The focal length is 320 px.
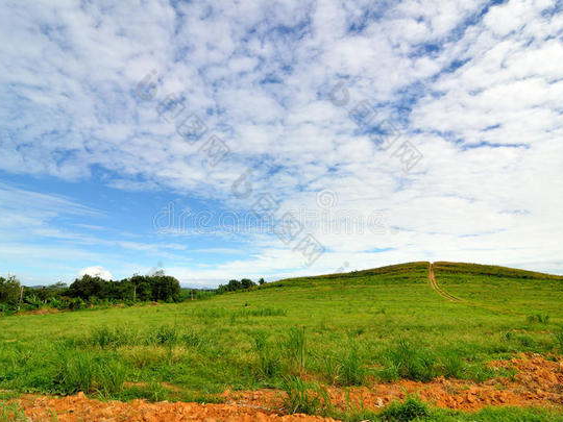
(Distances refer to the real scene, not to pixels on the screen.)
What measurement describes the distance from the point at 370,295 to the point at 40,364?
34.6 metres

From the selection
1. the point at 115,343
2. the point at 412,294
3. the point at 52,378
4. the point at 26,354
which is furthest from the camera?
the point at 412,294

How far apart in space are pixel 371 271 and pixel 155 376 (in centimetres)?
6009

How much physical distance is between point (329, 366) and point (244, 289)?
63.8m

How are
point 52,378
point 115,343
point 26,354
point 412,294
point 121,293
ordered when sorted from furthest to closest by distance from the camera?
point 121,293
point 412,294
point 115,343
point 26,354
point 52,378

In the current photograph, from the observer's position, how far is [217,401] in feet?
17.1

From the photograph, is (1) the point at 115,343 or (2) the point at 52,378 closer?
(2) the point at 52,378

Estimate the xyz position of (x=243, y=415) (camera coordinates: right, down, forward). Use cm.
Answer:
(-52, 278, 429)

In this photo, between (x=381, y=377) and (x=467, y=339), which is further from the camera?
(x=467, y=339)

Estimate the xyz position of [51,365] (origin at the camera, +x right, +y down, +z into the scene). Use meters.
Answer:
(-5.23, 3.53, 7.10)

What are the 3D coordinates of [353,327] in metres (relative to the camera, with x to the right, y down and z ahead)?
(3.18, 5.18, 14.02)

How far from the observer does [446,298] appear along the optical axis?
32663mm

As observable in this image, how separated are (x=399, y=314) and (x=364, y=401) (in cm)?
1622

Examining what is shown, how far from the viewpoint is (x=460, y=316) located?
63.1 ft

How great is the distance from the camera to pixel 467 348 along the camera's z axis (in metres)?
9.41

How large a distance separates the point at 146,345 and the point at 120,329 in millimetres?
2334

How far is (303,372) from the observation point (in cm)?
654

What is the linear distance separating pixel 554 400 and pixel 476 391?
3.45 feet

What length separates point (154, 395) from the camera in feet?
17.2

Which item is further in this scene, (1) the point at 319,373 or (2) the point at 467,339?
(2) the point at 467,339

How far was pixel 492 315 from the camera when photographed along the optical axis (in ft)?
68.2

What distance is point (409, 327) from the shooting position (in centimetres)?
1394

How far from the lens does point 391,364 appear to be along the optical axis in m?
6.73
